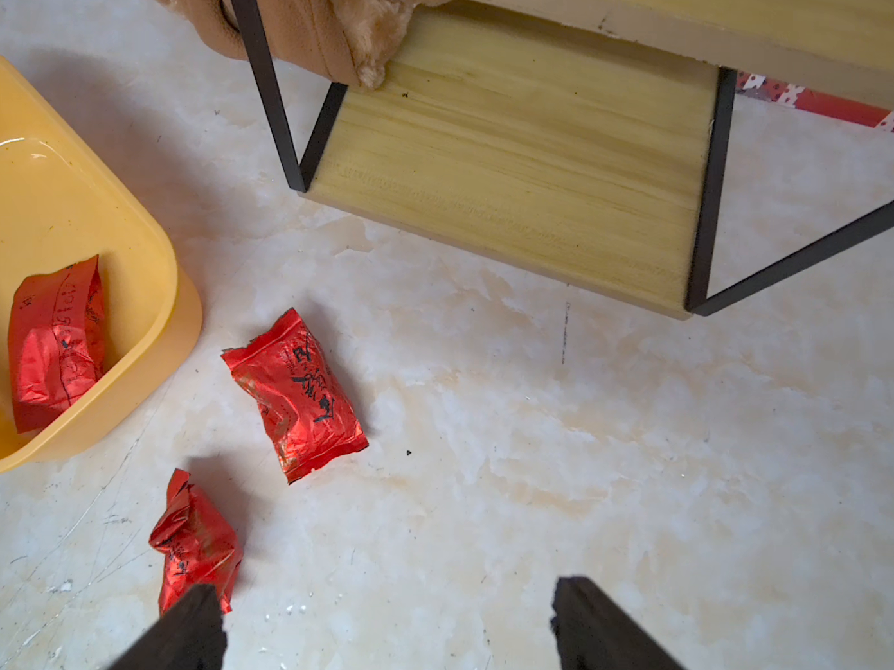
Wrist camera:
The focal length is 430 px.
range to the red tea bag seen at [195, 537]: 23.4 cm
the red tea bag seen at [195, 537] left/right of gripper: left
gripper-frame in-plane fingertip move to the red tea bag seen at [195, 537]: 10.3 cm left / 9.2 cm down
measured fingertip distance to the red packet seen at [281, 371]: 19.4 cm
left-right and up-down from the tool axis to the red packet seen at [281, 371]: 6.6 cm left / 3.3 cm down
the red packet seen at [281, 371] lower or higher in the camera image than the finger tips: higher
